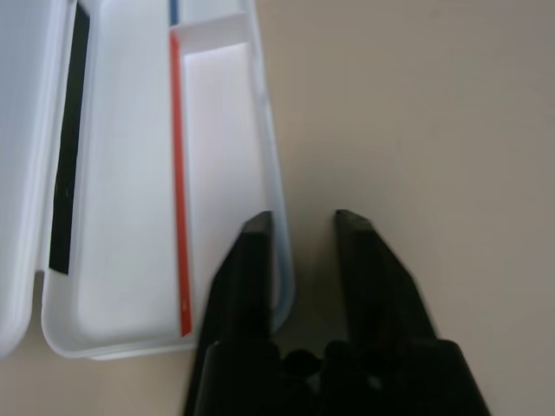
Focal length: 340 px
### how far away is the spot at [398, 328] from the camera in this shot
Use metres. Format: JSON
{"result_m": 0.071}

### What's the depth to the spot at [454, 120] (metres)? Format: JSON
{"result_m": 0.126}

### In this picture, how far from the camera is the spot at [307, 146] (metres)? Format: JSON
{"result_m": 0.138}

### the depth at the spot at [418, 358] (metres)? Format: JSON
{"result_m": 0.061}

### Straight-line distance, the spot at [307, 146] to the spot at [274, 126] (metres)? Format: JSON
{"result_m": 0.016}

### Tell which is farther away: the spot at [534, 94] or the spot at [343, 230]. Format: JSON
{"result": "spot at [534, 94]"}

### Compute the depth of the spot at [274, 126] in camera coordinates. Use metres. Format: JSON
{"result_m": 0.141}

